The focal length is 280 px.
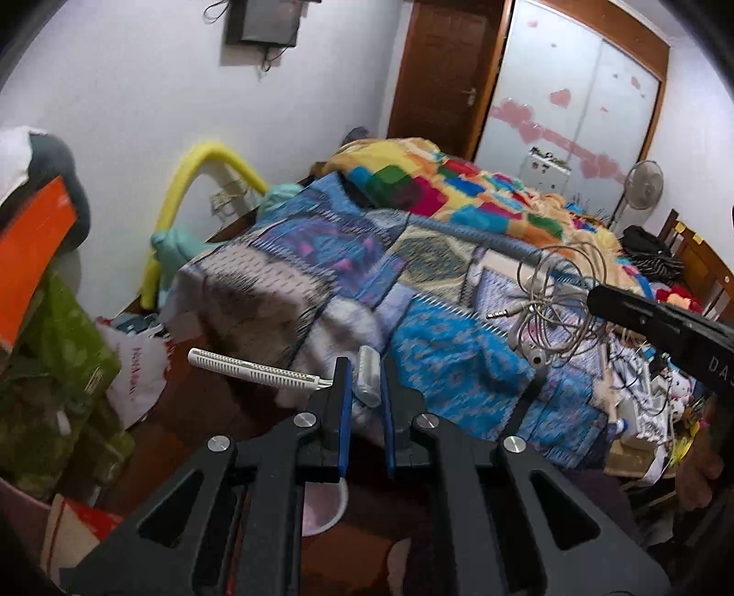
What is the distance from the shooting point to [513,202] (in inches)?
36.55

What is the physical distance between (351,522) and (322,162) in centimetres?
204.8

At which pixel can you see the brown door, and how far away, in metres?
(440,68), 2.037 metres

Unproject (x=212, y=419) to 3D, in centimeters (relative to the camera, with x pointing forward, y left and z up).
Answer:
(66.5, 44.5, -35.4)

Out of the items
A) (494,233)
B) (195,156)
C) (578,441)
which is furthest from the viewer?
(195,156)

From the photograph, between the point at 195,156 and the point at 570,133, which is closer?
the point at 195,156

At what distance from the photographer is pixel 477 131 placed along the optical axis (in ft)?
6.078

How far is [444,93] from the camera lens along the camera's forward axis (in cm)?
219.6

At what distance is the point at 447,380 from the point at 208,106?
3.901 feet

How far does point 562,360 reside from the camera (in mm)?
414

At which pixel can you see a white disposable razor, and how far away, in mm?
[257,369], 126 mm

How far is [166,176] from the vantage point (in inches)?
29.96

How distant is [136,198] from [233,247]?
621 mm

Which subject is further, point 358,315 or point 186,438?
point 186,438

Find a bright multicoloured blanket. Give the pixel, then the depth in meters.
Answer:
[458, 188], 0.888 meters

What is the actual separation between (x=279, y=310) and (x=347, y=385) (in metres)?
0.312

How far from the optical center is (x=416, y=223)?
31.08 inches

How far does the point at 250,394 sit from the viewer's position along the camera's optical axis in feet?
2.463

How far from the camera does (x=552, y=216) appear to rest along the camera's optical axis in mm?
1064

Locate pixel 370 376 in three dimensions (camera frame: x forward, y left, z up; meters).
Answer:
(0.117, -0.001, -0.034)
